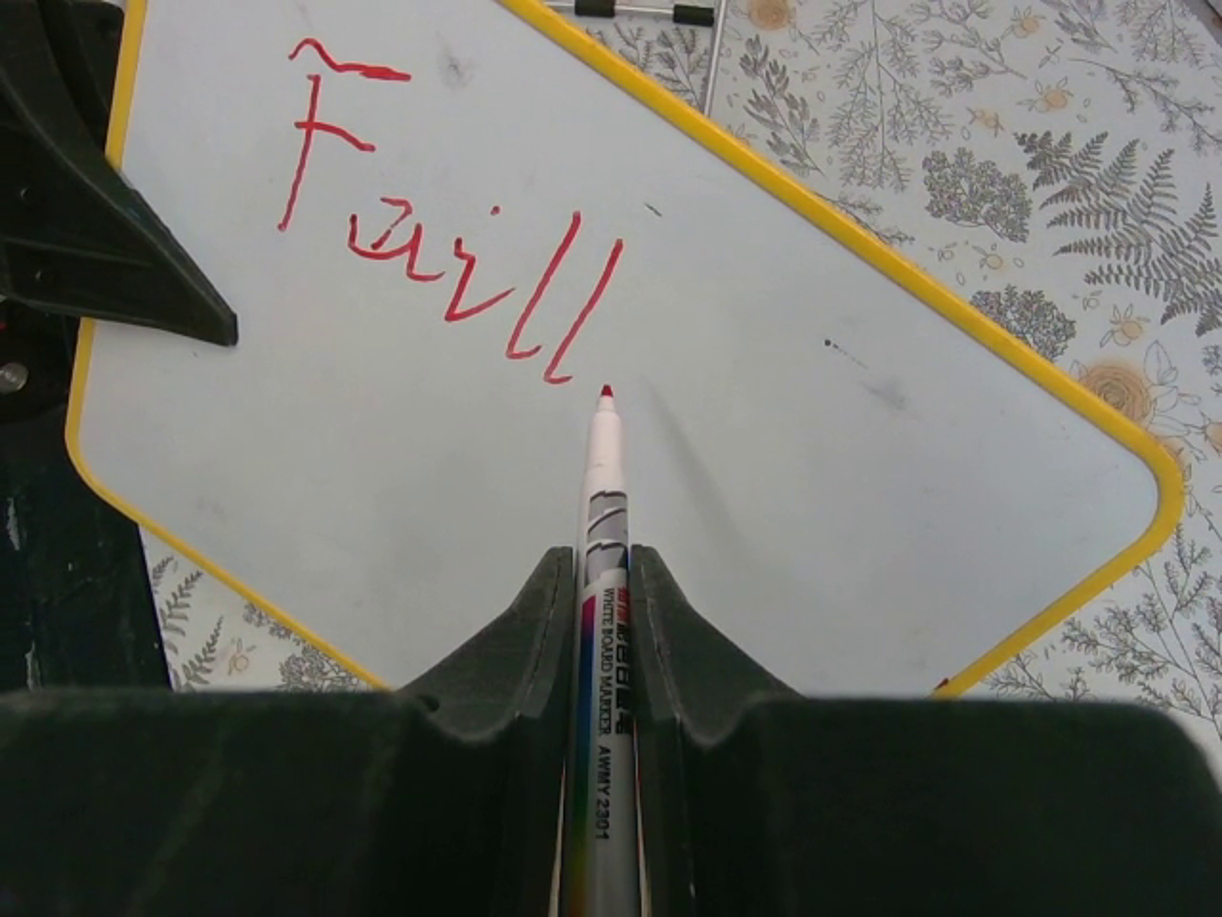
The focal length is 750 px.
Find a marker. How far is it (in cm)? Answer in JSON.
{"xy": [600, 877], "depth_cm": 9.2}
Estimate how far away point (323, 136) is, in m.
0.238
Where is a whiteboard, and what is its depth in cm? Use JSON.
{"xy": [881, 507], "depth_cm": 23.6}
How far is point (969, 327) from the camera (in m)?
0.209
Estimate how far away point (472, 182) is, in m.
0.231
